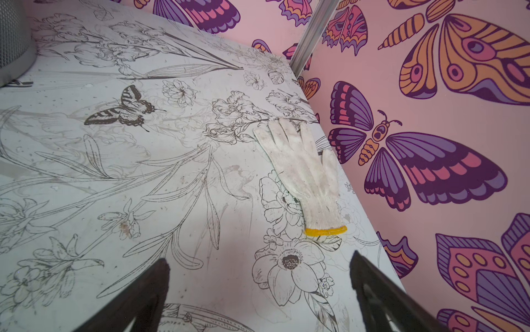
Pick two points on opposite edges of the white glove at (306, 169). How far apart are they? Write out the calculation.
Physical size ≈ 21.6 cm
Edges: (280, 118), (340, 233)
Size in pixels = √((340 − 280)² + (233 − 118)²) = 130 px
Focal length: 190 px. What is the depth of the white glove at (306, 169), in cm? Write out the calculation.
Depth = focal length × physical size ÷ size in pixels = 190 × 21.6 ÷ 130 = 31.6 cm
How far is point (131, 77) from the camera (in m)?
0.288
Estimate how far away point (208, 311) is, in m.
0.169
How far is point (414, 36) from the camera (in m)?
0.303
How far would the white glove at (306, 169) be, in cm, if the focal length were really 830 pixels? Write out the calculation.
Depth = focal length × physical size ÷ size in pixels = 830 × 21.6 ÷ 130 = 137.9 cm
